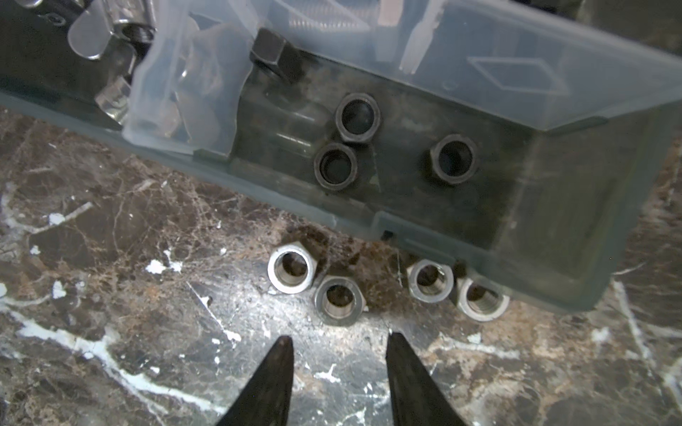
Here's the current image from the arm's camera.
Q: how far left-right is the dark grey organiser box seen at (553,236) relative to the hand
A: 0.082 m right
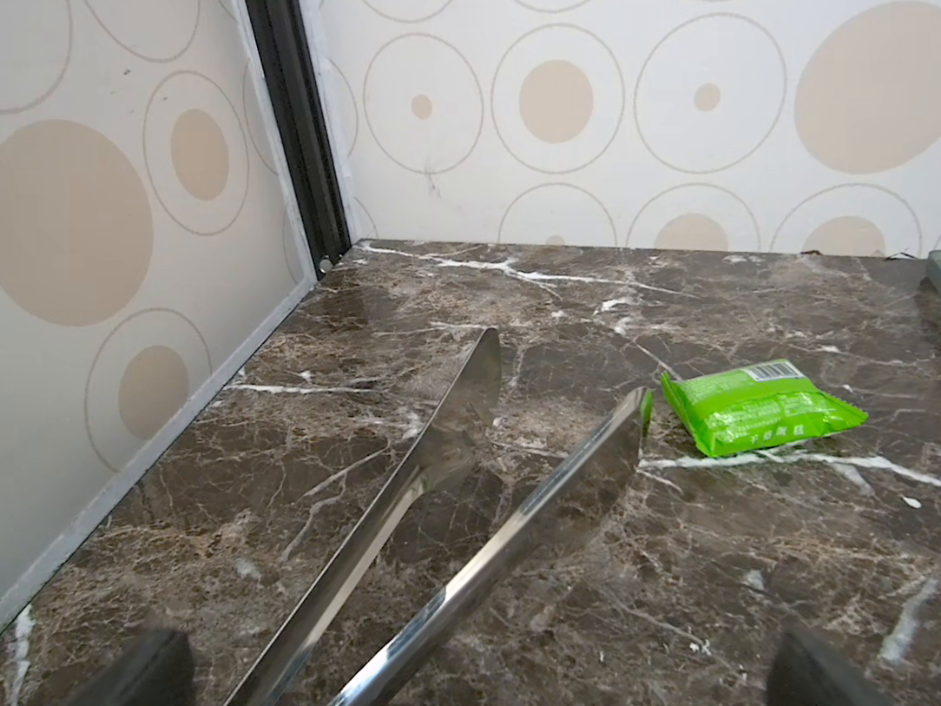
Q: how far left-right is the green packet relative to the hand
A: 0.133 m right
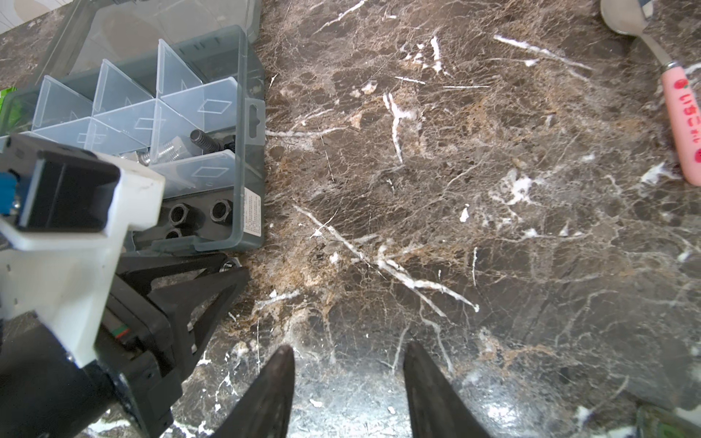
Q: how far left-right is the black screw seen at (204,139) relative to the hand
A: 0.133 m left
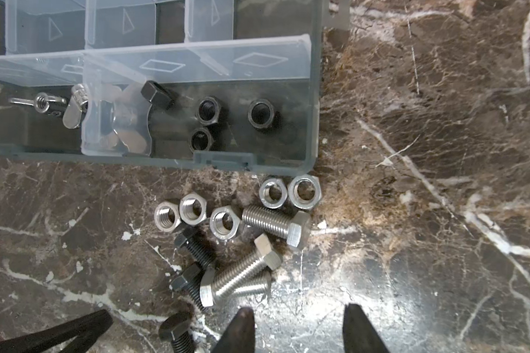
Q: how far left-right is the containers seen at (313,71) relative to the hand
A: 0.009 m right
